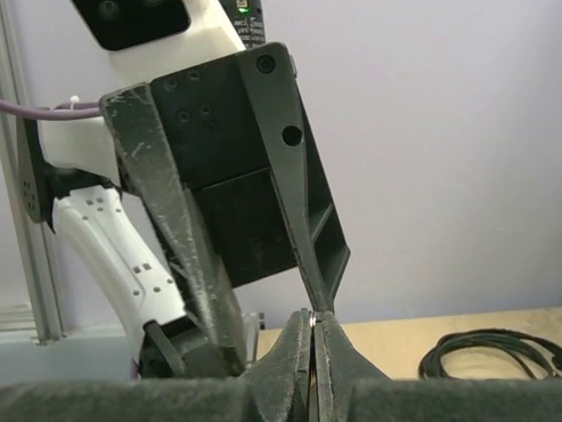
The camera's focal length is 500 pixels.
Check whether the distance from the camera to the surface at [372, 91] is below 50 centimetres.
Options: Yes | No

No

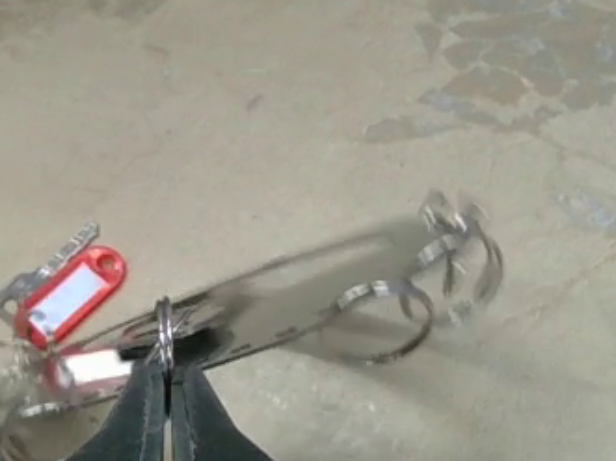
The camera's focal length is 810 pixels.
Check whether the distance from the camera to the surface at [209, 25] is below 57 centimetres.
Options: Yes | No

Yes

